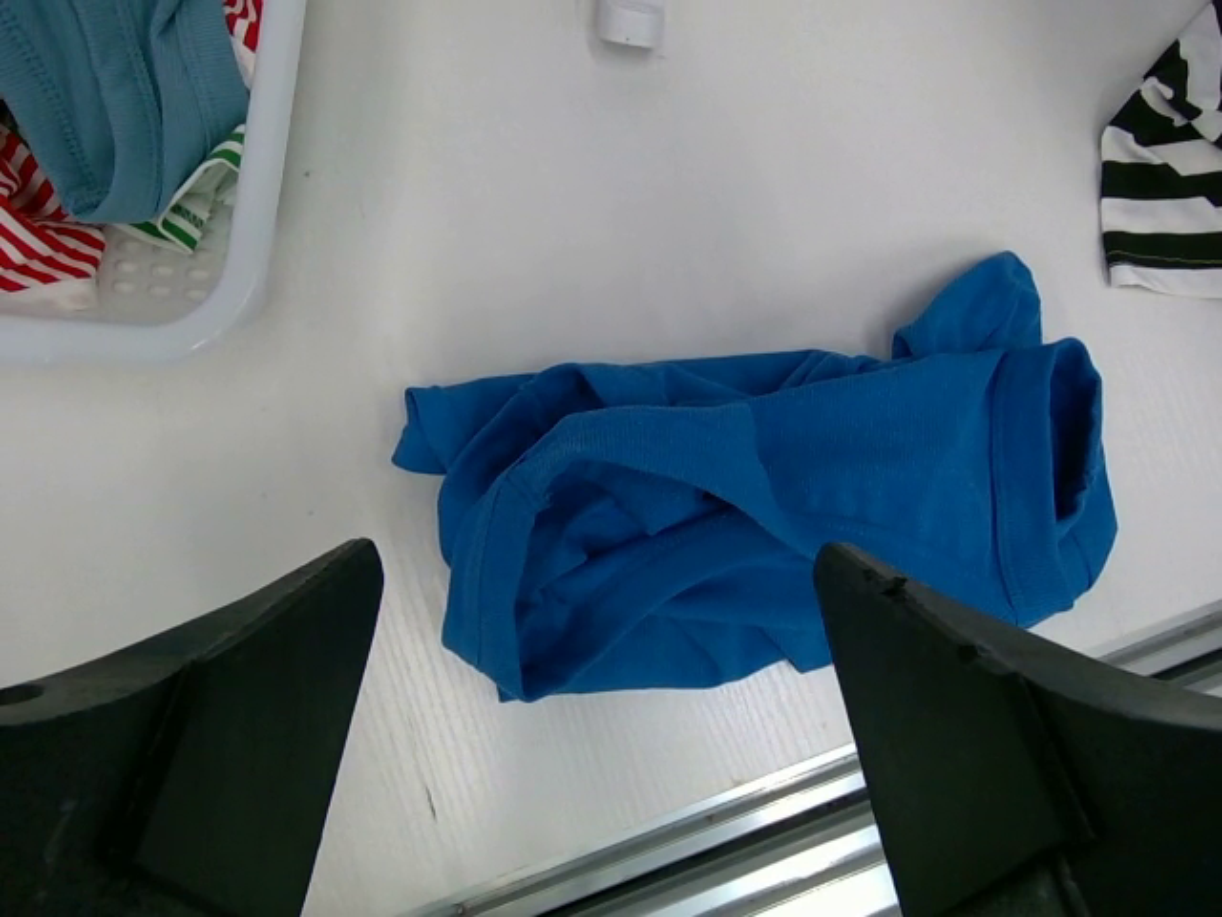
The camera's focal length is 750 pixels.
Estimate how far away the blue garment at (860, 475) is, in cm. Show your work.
Real size ≈ 29.3 cm
Edge pixels: (452, 569), (1100, 421)
Size in pixels = √((1100 - 452)² + (569 - 421)²) = 665 px
Distance = focal length × real size / size in pixels = 750 × 29.3 / 665 = 33.0 cm
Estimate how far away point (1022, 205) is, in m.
0.382
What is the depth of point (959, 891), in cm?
9.2
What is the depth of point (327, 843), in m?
0.329
